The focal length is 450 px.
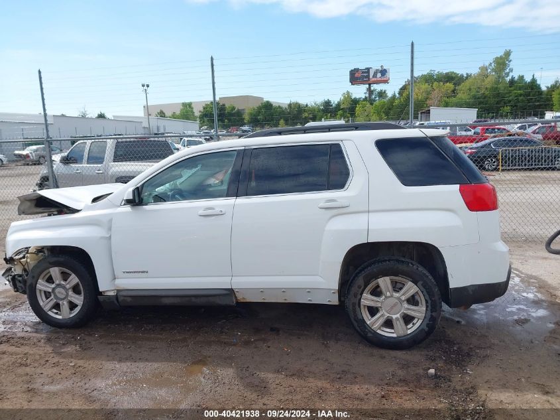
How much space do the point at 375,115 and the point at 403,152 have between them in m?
14.2

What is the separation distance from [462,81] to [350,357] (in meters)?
35.6

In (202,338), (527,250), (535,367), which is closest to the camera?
(535,367)

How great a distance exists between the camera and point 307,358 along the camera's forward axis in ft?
12.8

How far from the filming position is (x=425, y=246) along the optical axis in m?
3.92

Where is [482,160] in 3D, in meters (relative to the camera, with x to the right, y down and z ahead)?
(7.00, -1.69, 15.54)

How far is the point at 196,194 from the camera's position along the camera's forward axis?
4289mm

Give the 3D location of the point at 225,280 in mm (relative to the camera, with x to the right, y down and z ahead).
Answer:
(-498, 649, 4121)

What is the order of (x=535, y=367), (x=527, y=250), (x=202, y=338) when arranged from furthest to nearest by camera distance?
(x=527, y=250), (x=202, y=338), (x=535, y=367)

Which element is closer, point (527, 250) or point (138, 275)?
point (138, 275)

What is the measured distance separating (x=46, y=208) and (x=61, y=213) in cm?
16

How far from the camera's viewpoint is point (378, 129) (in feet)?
14.0

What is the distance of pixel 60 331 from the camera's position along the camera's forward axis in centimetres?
461

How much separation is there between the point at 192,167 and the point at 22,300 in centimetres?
302

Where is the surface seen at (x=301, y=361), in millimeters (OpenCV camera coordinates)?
(182, 1294, 3854)

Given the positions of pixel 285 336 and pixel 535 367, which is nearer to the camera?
pixel 535 367

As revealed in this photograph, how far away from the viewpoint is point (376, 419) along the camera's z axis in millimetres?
3047

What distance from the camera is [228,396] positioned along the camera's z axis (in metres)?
3.37

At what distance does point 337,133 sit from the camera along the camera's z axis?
13.5 feet

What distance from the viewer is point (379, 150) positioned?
156 inches

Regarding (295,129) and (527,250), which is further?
(527,250)

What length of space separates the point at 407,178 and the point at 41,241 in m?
3.56

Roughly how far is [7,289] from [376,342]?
4915mm
